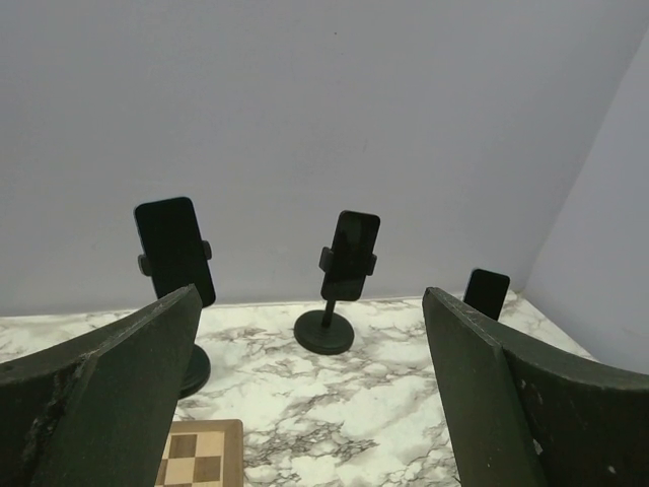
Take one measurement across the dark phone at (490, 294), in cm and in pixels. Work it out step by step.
True size ≈ 6.9 cm
Opposite edges: (468, 286), (504, 299)
Apparent size = √((504 - 468)² + (299 - 286)²) = 38 px
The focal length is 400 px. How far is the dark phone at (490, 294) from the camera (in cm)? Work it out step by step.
Distance from the camera = focal length × true size / apparent size = 400 × 6.9 / 38 = 72.6 cm
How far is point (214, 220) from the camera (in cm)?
68.8
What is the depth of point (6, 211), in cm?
57.7
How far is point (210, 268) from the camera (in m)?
0.730
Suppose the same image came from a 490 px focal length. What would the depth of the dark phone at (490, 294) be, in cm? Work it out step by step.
Distance from the camera = focal length × true size / apparent size = 490 × 6.9 / 38 = 89.0 cm
